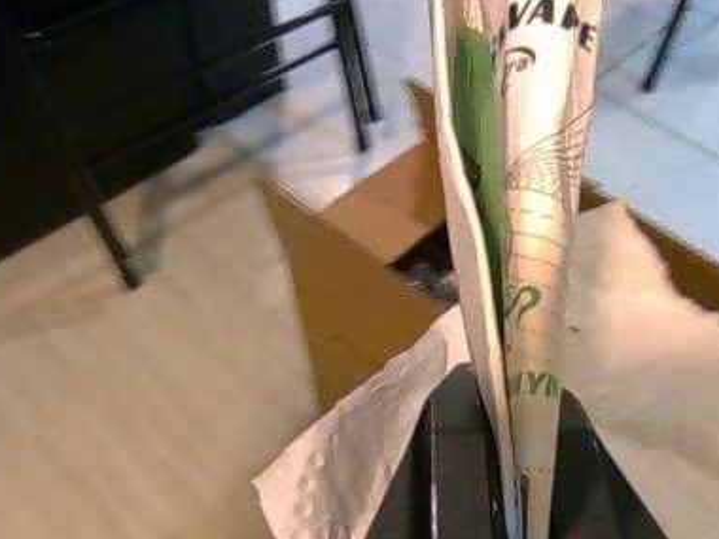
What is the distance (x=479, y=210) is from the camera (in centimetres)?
8.6

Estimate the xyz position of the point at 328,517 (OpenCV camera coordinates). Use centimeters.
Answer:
(-0.4, 3.6, 11.1)

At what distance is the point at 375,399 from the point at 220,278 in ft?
3.01

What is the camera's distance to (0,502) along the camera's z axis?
34.22 inches

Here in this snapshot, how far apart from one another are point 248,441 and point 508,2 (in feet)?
2.77

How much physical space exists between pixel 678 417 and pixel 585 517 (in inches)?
2.56

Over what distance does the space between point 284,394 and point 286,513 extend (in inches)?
31.81

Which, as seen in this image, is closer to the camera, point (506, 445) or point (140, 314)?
point (506, 445)

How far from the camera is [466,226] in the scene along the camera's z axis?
8.2 centimetres

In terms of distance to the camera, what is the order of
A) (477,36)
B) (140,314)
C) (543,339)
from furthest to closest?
(140,314)
(477,36)
(543,339)

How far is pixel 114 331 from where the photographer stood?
97.6 cm

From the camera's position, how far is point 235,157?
45.15 inches

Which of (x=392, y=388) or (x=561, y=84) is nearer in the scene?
(x=561, y=84)

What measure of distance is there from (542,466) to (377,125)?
1131 millimetres

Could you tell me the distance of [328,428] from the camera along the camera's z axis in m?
0.12

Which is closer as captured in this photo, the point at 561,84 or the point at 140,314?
the point at 561,84

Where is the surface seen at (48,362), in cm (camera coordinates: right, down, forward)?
(-37.1, 11.2, 95.7)

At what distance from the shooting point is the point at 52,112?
87.8cm

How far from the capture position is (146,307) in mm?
996

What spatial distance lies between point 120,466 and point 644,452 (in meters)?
0.84

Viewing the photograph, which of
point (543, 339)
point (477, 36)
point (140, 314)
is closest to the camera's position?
point (543, 339)

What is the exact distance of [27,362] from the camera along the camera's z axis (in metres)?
0.96

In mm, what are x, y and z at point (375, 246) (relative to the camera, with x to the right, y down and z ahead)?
(16, -20, 701)
